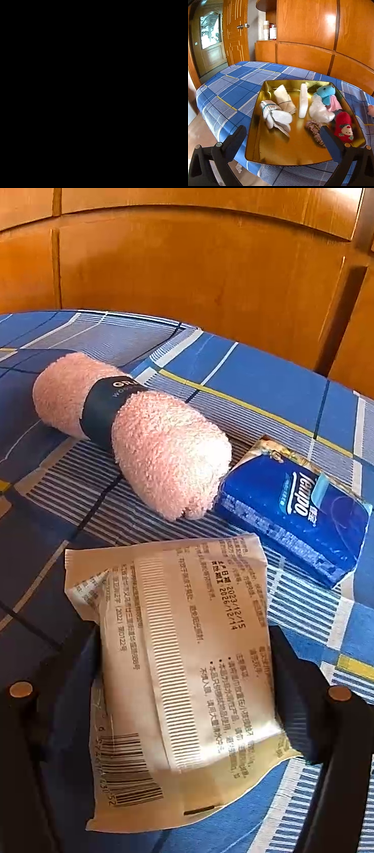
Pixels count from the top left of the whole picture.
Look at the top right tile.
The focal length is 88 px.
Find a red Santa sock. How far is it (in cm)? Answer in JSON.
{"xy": [343, 127], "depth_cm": 18.3}
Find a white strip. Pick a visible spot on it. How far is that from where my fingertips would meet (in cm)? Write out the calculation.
Where the fingertips would meet: pixel (282, 122), depth: about 13.1 cm
White strip: pixel (304, 103), depth: about 22.9 cm
Forward = object depth - fingertip depth = 22.9 - 13.1 = 9.8 cm
Right of the fingertips: about 5.6 cm
Down from the fingertips: about -2.6 cm
Straight-line distance = sqrt(forward^2 + right^2 + down^2) = sqrt(9.8^2 + 5.6^2 + (-2.6)^2) = 11.6 cm
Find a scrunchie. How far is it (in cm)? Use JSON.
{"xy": [315, 129], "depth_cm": 20.8}
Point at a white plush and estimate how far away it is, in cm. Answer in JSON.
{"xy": [321, 111], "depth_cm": 22.0}
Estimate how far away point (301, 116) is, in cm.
24.9
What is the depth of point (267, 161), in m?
0.161
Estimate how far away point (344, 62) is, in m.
0.397
